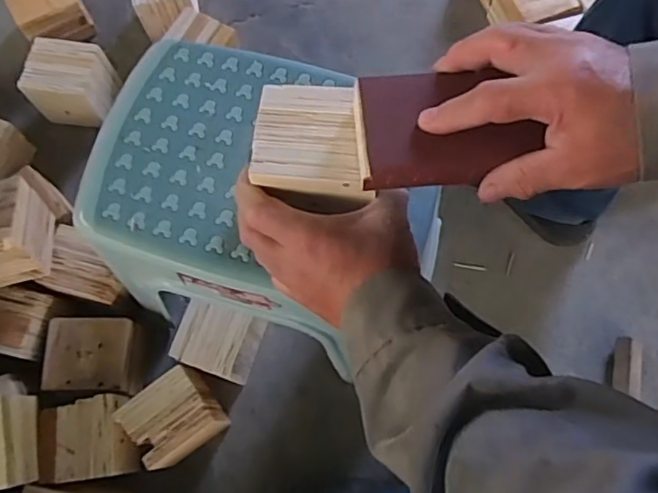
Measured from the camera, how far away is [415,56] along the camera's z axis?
0.900m

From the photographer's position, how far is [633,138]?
0.317 meters

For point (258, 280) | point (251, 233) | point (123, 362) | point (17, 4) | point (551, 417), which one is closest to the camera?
point (551, 417)

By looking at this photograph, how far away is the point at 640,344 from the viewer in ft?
2.477

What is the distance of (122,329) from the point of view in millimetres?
721

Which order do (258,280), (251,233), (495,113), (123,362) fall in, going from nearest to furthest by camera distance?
(495,113) < (251,233) < (258,280) < (123,362)

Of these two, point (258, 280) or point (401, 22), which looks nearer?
point (258, 280)

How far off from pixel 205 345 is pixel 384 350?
0.367 m

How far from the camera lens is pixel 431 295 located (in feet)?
1.266

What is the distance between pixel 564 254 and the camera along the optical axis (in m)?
0.793

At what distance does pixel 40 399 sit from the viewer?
0.687 metres

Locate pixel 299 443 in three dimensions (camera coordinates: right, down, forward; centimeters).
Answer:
(-3.7, 24.9, 73.1)

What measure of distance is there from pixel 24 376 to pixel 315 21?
670mm

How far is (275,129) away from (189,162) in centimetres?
13.2

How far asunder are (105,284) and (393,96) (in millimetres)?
482

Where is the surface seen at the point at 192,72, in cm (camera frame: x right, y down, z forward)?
(-12.9, -16.4, 54.7)

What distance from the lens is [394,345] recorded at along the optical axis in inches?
13.94

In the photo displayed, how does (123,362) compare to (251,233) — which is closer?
(251,233)

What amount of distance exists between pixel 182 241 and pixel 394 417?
9.67 inches

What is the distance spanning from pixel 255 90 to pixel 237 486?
484 millimetres

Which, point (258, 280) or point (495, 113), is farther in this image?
point (258, 280)

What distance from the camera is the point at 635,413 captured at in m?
0.291

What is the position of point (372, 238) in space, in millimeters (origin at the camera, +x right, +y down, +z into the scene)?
(30, -5, 401)
